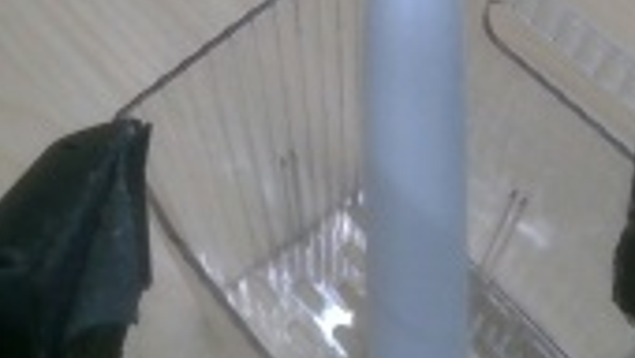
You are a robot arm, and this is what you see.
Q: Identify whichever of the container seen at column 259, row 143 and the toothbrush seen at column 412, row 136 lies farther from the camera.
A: The container
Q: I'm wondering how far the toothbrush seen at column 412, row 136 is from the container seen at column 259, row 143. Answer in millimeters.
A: Roughly 51 millimetres
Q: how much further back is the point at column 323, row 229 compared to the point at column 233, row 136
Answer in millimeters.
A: Roughly 67 millimetres
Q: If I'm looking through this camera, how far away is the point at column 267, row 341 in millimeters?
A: Roughly 257 millimetres
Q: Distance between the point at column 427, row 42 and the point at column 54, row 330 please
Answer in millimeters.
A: Roughly 123 millimetres
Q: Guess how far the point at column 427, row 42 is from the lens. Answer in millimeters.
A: Roughly 176 millimetres
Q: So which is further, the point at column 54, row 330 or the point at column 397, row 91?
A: The point at column 397, row 91
